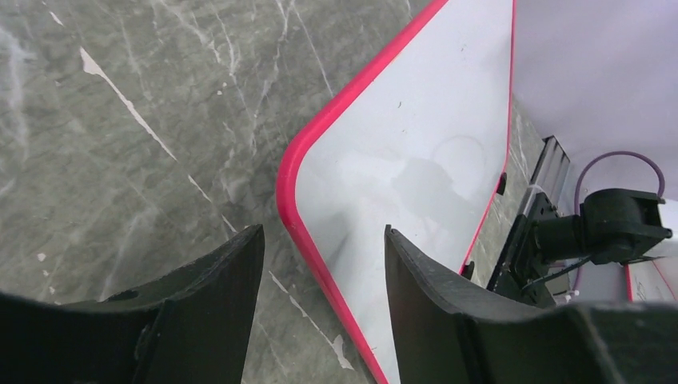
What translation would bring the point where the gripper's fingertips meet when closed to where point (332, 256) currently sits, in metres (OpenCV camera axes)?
(0.003, 0.012, 0.016)

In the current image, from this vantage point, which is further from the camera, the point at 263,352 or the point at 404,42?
the point at 263,352

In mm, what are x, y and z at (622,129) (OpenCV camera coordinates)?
(530, -121, 635)

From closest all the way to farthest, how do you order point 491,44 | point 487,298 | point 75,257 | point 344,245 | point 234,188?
point 487,298
point 344,245
point 75,257
point 234,188
point 491,44

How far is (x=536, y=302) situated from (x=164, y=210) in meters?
0.490

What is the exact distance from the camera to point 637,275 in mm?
749

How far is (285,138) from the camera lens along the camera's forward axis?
1.068 ft

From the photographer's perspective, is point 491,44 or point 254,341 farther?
point 491,44

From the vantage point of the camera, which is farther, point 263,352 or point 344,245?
point 263,352

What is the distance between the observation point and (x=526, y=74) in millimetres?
674

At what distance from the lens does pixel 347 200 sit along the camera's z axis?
0.545 ft

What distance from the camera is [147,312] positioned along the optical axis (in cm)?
6.0

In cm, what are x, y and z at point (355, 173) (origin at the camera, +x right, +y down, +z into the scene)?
(0.8, -1.0, 16.7)

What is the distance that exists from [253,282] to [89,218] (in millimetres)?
157

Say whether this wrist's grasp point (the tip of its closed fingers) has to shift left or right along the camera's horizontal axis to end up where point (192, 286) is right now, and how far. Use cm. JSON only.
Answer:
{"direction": "left", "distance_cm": 2.9}

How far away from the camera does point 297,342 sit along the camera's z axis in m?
0.277

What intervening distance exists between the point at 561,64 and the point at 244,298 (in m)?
0.734

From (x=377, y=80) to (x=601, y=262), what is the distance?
0.464m

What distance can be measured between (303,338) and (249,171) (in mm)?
145

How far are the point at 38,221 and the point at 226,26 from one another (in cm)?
22.2

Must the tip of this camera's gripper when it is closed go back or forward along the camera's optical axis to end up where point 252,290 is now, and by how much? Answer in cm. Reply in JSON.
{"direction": "back", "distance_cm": 2.2}

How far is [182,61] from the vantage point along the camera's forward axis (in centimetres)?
28.7

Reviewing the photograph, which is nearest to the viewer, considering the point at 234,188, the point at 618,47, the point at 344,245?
the point at 344,245

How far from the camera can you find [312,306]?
292mm

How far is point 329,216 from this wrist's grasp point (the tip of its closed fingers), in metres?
0.011

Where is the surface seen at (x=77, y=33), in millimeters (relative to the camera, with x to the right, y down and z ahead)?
(-188, -116, 246)

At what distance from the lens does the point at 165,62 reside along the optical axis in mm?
278
